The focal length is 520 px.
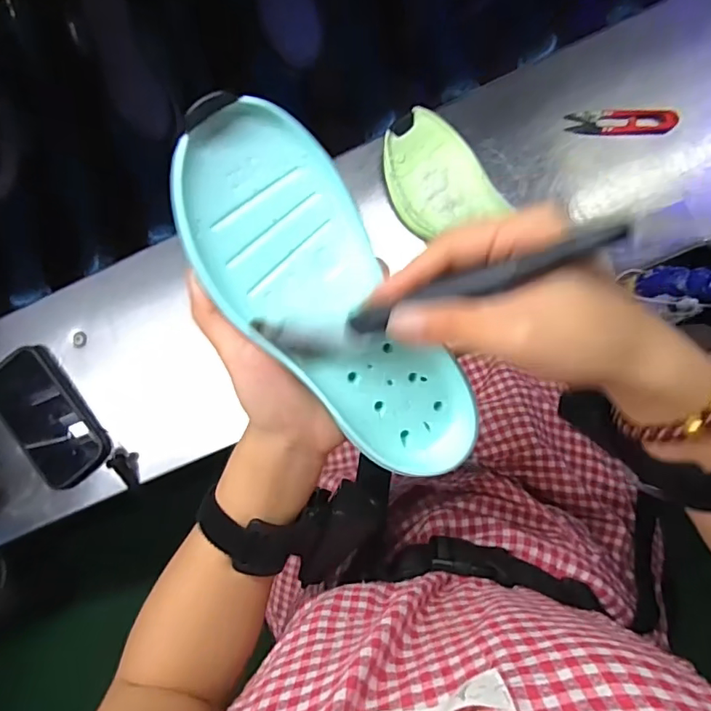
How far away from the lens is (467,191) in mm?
515

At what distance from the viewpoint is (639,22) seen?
525 millimetres

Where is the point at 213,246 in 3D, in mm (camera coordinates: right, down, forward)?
(-70, -53, 256)

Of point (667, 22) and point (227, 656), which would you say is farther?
point (667, 22)

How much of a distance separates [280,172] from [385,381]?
12.1cm

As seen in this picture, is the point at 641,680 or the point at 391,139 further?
the point at 391,139

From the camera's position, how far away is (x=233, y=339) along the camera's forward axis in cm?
26.4

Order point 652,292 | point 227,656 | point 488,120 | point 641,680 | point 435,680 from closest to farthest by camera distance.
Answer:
point 641,680, point 435,680, point 227,656, point 652,292, point 488,120

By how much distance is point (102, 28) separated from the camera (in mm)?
600

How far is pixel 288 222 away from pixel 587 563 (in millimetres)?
321

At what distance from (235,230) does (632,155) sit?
445 mm

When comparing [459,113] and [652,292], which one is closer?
[652,292]

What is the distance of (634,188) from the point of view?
0.512 meters

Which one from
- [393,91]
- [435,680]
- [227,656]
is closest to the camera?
[435,680]

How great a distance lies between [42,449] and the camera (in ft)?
1.912

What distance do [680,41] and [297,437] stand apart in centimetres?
55.7

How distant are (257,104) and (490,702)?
26.6 cm

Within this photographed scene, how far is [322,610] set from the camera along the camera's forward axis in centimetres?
30.3

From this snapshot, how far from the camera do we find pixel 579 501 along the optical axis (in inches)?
17.50

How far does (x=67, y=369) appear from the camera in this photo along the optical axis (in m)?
0.574

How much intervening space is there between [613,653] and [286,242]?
23.7 cm

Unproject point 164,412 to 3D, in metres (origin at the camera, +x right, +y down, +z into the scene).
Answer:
(-0.219, 0.066, 0.598)

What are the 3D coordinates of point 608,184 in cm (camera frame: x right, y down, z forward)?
(25.2, -17.0, 51.8)
